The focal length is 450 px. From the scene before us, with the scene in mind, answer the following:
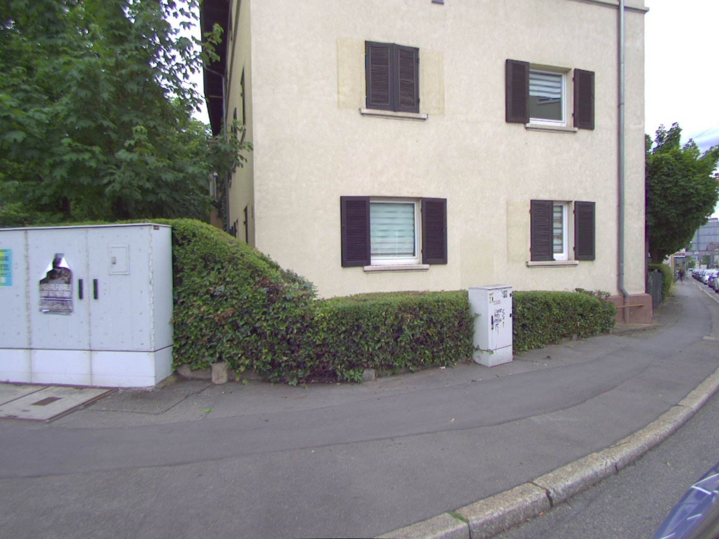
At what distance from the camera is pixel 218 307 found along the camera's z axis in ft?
16.0

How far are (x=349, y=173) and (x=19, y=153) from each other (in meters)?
5.13

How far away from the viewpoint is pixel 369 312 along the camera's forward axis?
16.2 ft

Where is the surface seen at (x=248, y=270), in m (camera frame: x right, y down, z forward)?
(-1.19, 0.01, 4.77)

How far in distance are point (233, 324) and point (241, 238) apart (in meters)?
1.02

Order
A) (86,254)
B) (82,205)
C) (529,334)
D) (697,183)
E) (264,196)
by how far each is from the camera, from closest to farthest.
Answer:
(86,254), (82,205), (529,334), (264,196), (697,183)

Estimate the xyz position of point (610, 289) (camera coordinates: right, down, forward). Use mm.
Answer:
(5118, 394, 9245)

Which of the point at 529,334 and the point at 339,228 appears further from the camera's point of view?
the point at 339,228

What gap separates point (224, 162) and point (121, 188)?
1.82 metres

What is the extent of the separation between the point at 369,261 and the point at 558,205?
16.0 ft

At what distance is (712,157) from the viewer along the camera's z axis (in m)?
13.8

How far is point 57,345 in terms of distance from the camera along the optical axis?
16.0ft

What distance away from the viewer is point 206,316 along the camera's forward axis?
4.86m

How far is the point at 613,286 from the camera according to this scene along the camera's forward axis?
35.0 ft

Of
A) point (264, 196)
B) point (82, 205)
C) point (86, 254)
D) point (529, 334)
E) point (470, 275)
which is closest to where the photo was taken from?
point (86, 254)

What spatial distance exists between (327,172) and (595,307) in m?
5.70

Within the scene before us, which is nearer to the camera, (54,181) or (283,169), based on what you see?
(54,181)

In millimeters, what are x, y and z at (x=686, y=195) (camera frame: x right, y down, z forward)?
(9866, -2163, 13724)

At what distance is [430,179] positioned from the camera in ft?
29.8

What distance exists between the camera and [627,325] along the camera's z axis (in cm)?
972

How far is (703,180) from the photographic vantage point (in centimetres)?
1347

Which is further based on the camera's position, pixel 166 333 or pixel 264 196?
pixel 264 196

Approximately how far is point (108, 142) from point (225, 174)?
1.78m
